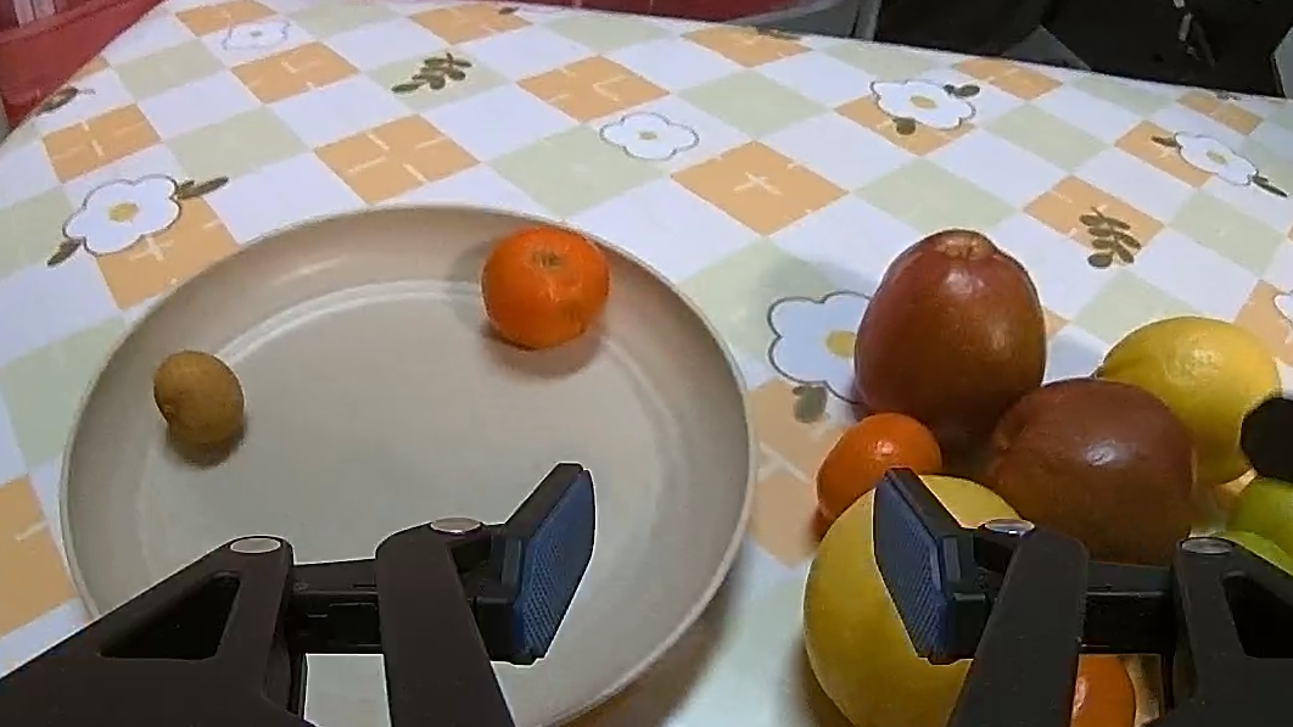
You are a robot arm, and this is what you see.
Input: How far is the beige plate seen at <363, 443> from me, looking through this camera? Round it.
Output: Its depth is about 25 cm.
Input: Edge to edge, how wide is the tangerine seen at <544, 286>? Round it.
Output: It measures about 4 cm.
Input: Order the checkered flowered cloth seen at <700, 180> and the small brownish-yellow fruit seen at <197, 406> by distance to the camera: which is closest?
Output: the small brownish-yellow fruit
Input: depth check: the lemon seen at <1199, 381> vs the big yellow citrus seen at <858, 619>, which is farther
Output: The lemon is further.
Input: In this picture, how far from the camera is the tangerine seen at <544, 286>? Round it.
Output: Somewhere near 27 cm.
